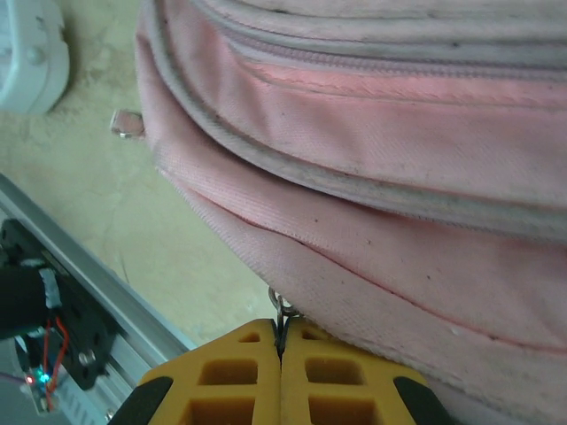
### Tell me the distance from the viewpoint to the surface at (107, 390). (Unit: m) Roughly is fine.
0.29 m.

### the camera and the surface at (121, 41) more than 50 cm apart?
No.

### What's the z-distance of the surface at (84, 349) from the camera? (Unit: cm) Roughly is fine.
29 cm.

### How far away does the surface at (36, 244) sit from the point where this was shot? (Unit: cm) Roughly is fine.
34 cm.

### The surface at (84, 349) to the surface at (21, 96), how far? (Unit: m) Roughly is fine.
0.22 m.

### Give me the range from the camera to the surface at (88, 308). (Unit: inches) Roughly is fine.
11 in.

